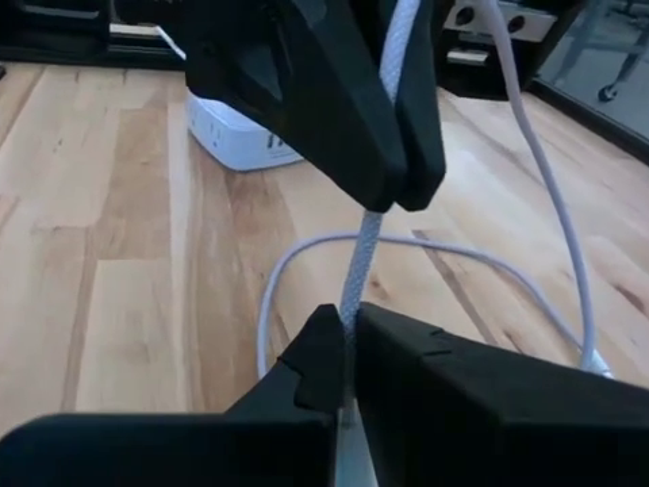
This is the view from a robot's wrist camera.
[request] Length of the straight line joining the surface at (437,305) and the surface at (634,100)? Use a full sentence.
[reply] The surface at (437,305) and the surface at (634,100) are 4005 millimetres apart.
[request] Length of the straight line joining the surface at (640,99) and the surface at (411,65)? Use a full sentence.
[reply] The surface at (640,99) and the surface at (411,65) are 4250 millimetres apart.
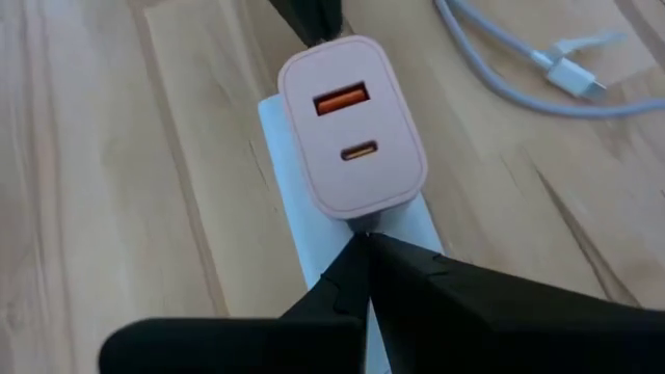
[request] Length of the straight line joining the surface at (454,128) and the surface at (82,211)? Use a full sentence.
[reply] The surface at (454,128) and the surface at (82,211) are 193 millimetres apart.
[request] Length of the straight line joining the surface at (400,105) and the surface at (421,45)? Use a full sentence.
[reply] The surface at (400,105) and the surface at (421,45) are 115 millimetres apart.
